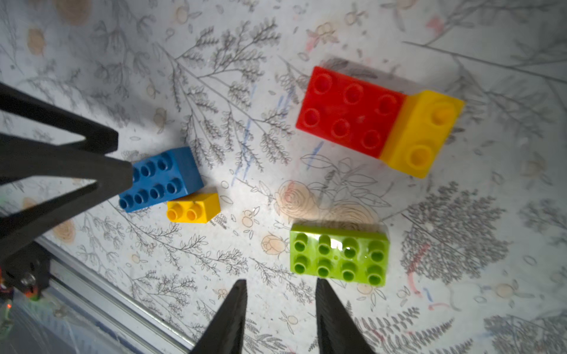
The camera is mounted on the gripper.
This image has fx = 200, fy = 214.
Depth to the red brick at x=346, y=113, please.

around 10.4 centimeters

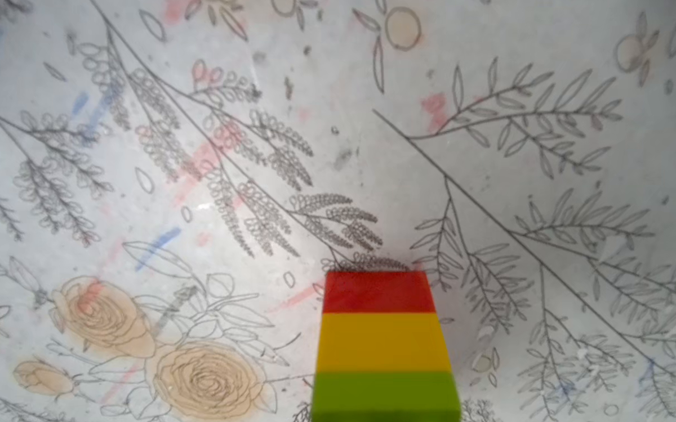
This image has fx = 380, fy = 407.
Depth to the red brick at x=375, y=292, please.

around 10.8 centimeters

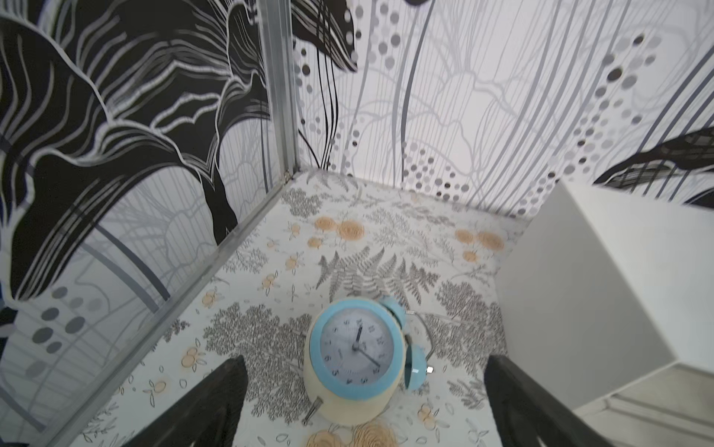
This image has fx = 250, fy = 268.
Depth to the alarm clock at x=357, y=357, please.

around 19.9 centimeters

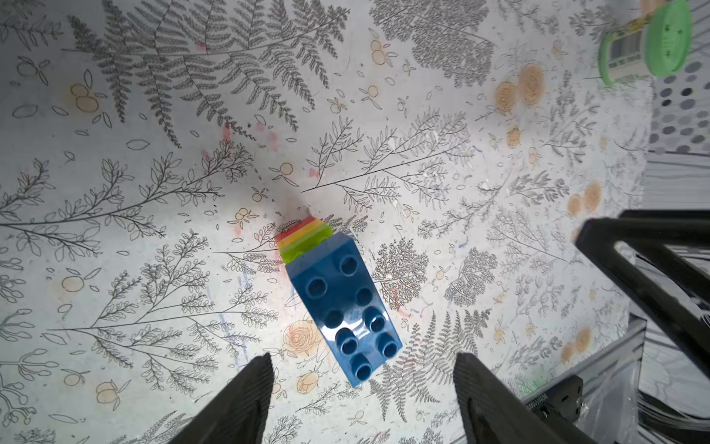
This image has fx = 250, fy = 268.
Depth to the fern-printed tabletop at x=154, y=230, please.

around 15.2 centimeters

